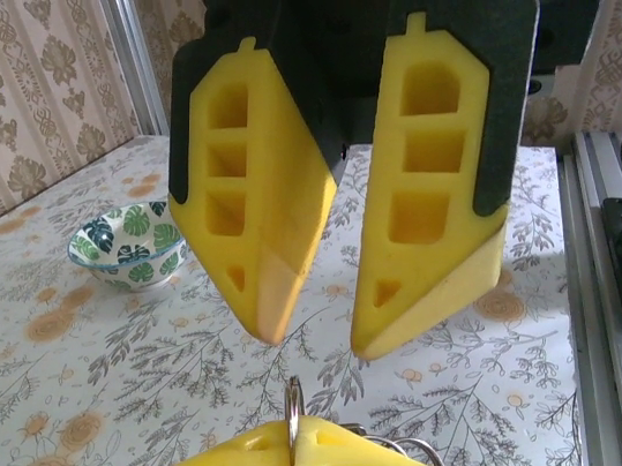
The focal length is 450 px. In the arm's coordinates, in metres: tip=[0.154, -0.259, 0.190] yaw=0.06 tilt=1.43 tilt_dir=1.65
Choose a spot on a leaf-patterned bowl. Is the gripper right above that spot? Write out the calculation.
Leaf-patterned bowl: pixel (132, 247)
Where the gripper would land: below the picture
Offset right in the picture ≈ -0.190 m
Offset up in the picture ≈ 0.360 m
Picture right, in the arm's axes = (cos(yaw), sin(yaw)) = (cos(0.06), sin(0.06)) = (0.998, 0.060)
Picture up, in the arm's axes = (-sin(yaw), cos(yaw)) = (-0.060, 0.998)
Move = offset right · picture right + offset up · picture up = -0.190 · (0.998, 0.060) + 0.360 · (-0.060, 0.998) = (-0.211, 0.348) m
Target = tip + move = (0.154, -0.259) + (-0.211, 0.348) = (-0.057, 0.089) m
Length of the move = √((-0.211)² + 0.348²) = 0.407 m
Lined up (within 0.02 m)? 0.407 ≥ 0.02, so no
